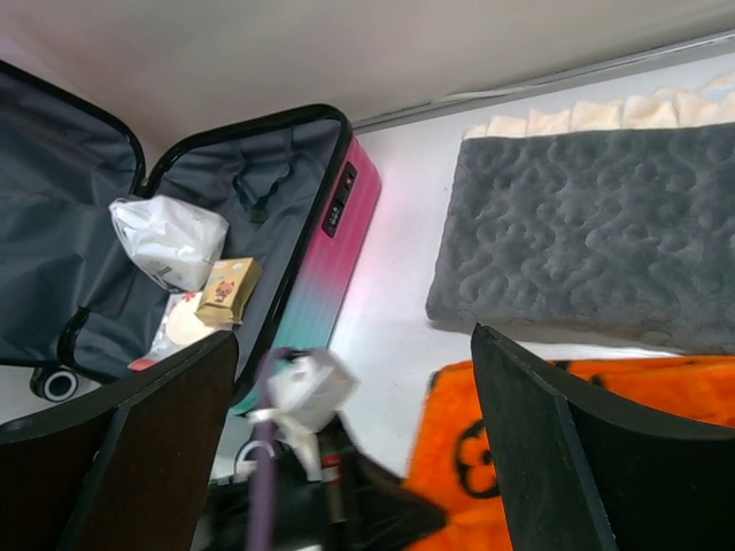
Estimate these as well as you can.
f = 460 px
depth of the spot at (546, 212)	44.5 centimetres
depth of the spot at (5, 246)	69.5 centimetres
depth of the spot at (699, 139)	39.0 centimetres
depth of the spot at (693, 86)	47.0 centimetres
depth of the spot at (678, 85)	47.9 centimetres
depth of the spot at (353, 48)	63.6 centimetres
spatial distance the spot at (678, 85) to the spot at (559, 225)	22.1 centimetres
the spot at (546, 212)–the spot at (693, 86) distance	21.7 centimetres
